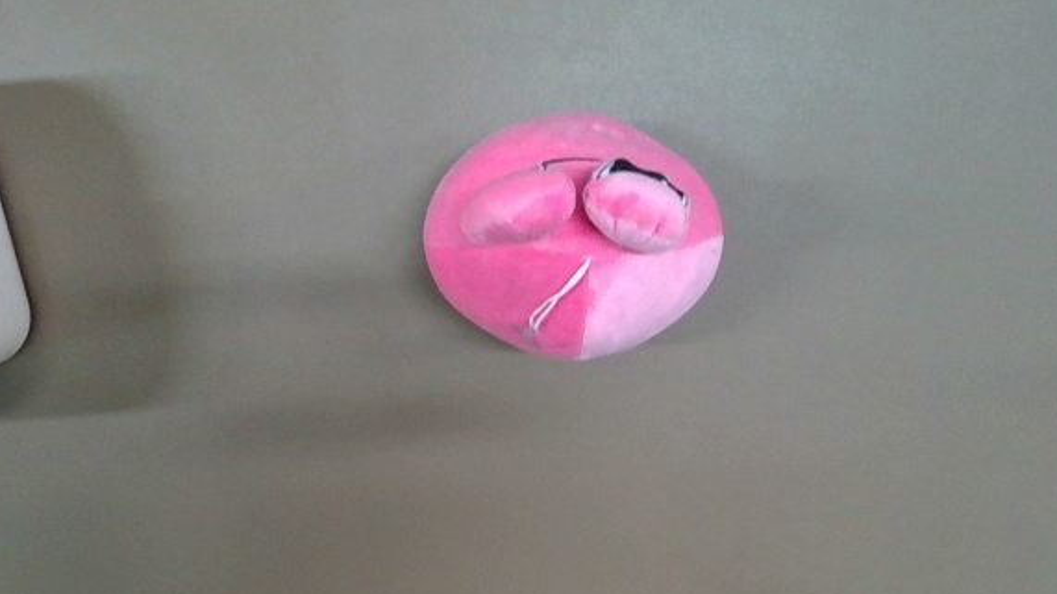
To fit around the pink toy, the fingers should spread 16.7 cm.
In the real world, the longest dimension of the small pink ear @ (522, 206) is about 5.9 cm.
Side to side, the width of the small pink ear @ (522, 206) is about 3.3 cm.
